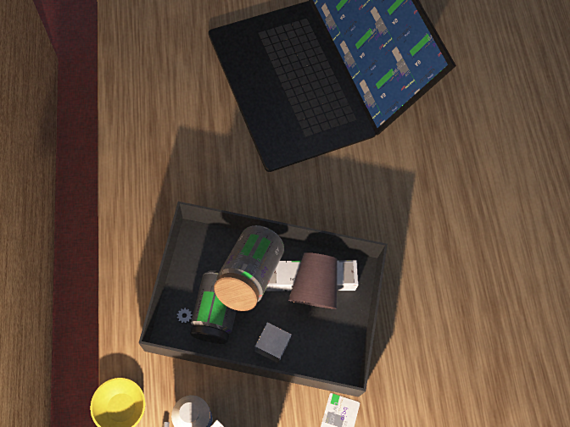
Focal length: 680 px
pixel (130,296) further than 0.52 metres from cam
yes

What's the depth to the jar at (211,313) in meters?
1.14 metres

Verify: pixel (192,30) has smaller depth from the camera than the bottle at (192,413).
no

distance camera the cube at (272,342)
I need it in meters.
1.15 metres

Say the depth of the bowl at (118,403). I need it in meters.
1.14 metres

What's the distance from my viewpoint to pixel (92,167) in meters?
2.25 metres

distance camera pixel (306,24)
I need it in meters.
1.45 metres

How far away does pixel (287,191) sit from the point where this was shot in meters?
1.31 metres

